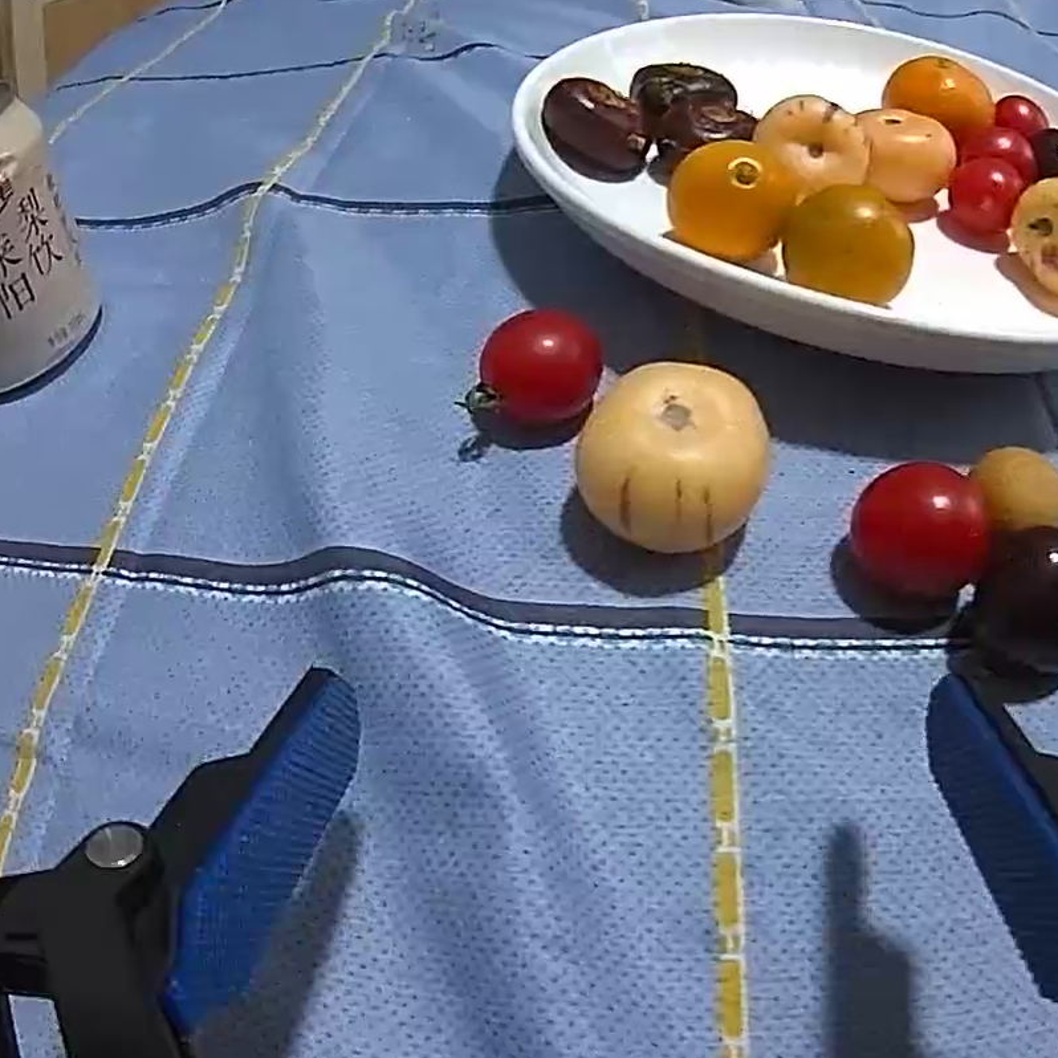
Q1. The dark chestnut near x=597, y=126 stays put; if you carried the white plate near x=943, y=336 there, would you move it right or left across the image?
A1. left

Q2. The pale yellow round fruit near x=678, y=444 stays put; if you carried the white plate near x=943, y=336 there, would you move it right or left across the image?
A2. left

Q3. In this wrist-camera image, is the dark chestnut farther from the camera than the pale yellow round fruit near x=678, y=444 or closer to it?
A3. farther

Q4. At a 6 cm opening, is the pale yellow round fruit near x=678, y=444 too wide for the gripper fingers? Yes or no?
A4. no

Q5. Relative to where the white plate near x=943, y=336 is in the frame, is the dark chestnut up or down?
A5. up

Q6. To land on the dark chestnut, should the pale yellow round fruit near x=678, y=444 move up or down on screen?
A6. up

